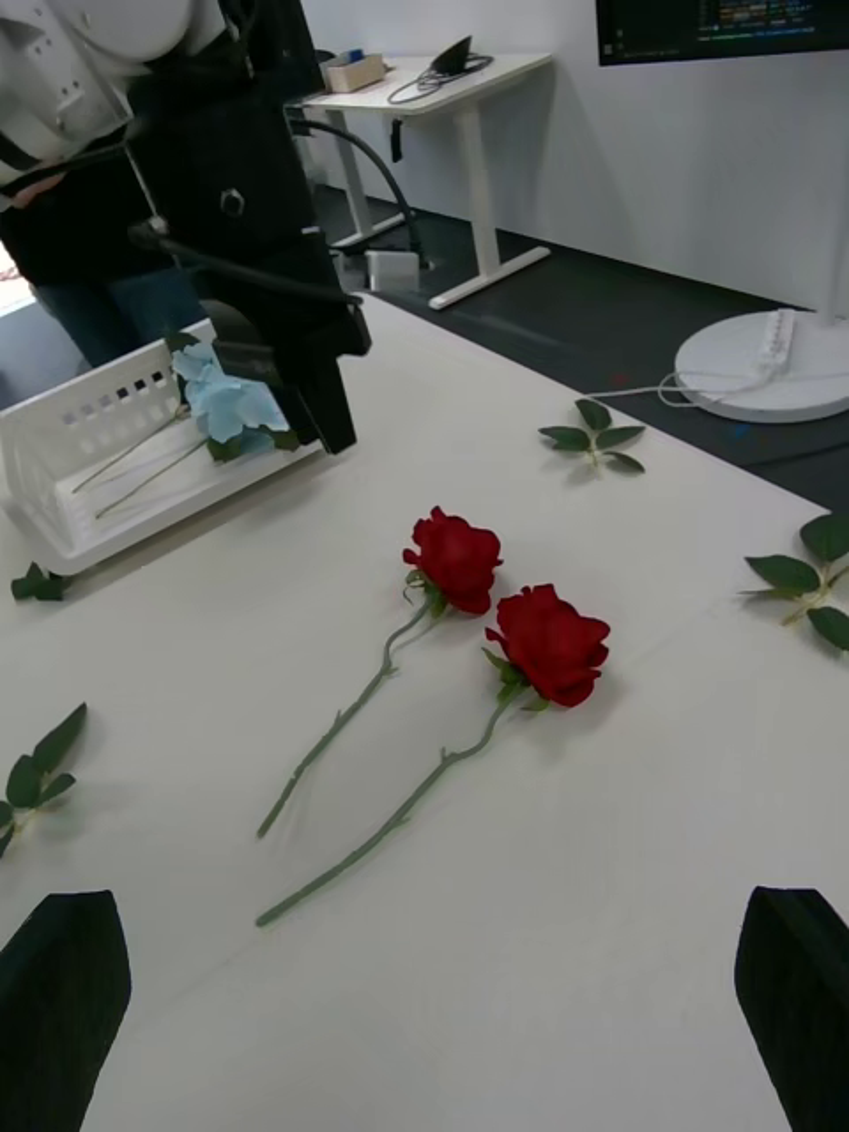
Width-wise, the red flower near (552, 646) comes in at 6.1 cm.
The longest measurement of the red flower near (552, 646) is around 8.6 cm.
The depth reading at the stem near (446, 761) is 50.0 cm.
